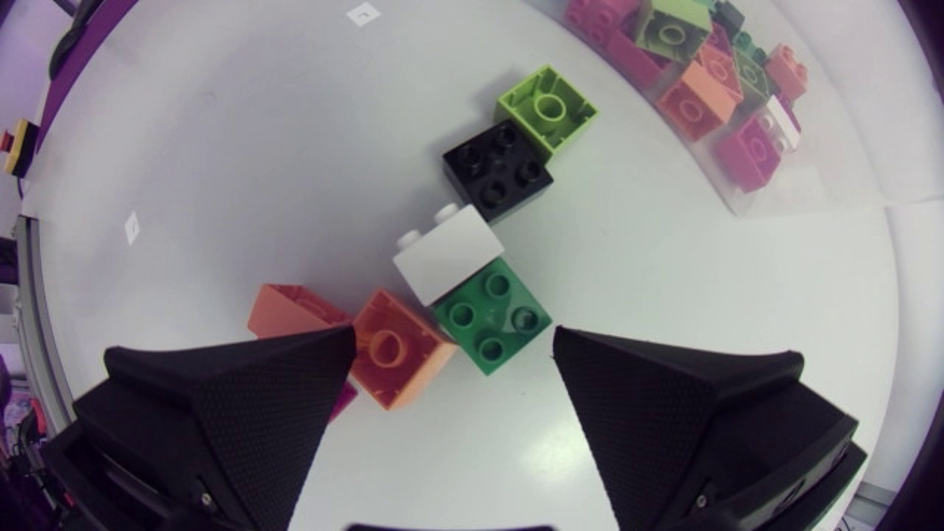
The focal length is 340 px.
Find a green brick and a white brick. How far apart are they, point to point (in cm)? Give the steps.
Green brick: pixel (494, 313), depth: about 11.5 cm
White brick: pixel (449, 252), depth: about 10.7 cm
Difference across the image: about 2.6 cm
Depth difference = 11.5 - 10.7 = 0.8 cm
Distance = sqrt(difference across the image^2 + depth difference^2) = sqrt(2.6^2 + 0.8^2) = 2.7 cm
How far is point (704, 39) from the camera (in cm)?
8.6
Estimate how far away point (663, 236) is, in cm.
14.0
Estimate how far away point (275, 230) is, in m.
0.14
